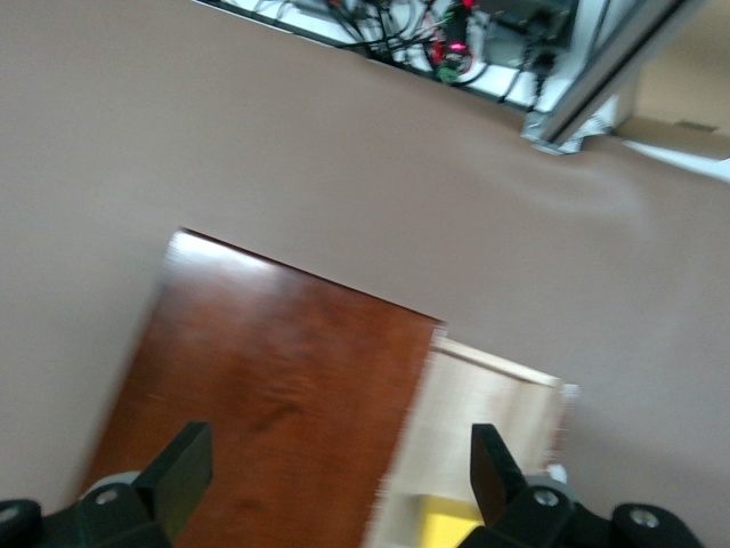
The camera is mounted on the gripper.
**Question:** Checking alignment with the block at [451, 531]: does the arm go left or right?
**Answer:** right

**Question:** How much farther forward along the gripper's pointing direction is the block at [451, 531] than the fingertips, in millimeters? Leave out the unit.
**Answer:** 245

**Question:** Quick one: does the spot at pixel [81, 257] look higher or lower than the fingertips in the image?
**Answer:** higher

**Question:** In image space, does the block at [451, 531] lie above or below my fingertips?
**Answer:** below

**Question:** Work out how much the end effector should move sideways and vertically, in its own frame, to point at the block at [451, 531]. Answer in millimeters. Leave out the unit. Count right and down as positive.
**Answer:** 90, 205

